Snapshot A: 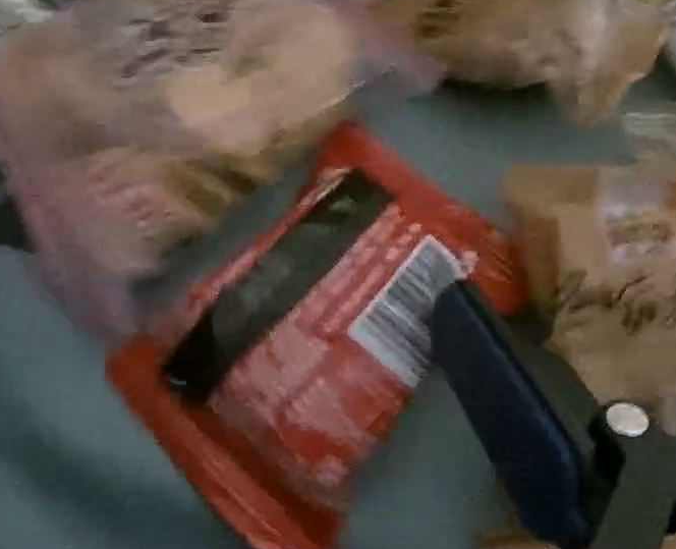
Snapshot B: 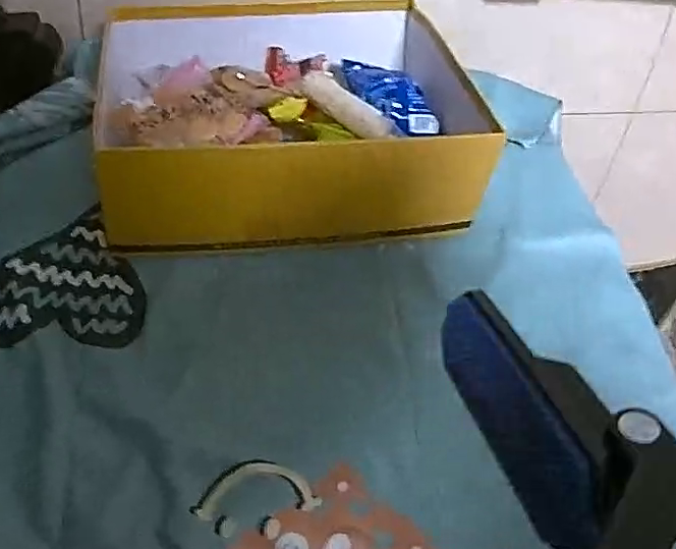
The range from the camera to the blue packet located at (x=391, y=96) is 60.8 cm.
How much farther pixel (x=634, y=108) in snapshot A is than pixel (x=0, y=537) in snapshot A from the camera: 6.3 cm.
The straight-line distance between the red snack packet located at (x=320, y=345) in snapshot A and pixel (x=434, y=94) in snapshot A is 8.9 cm.
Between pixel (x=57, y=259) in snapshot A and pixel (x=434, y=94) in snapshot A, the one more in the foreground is pixel (x=57, y=259) in snapshot A.
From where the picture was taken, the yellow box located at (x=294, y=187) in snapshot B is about 49.1 cm away.
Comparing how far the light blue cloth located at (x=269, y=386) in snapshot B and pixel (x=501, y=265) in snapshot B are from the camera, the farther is pixel (x=501, y=265) in snapshot B.
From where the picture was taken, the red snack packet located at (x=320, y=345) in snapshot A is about 12.4 cm away.
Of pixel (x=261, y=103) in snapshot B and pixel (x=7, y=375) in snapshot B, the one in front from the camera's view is pixel (x=7, y=375) in snapshot B.
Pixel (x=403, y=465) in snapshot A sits 14.0 cm from the camera.
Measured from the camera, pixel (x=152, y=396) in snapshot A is 12.6 cm away.
